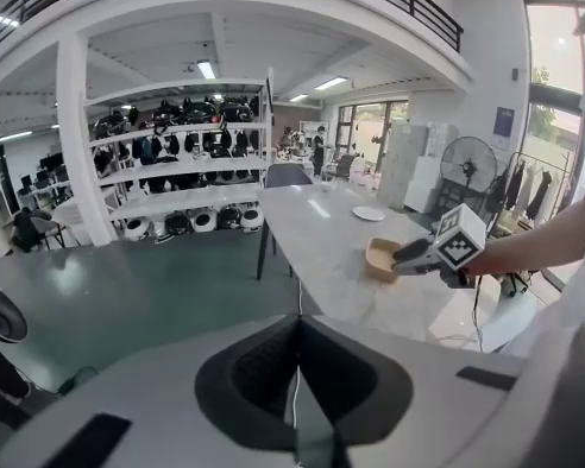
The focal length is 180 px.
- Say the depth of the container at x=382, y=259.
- About 1.8 feet
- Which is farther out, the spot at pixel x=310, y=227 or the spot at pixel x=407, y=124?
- The spot at pixel x=407, y=124
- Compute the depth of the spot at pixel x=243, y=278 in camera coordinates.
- About 4.8 feet
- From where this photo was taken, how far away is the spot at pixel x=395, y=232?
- About 2.3 feet
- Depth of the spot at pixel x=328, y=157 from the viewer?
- About 17.8 feet
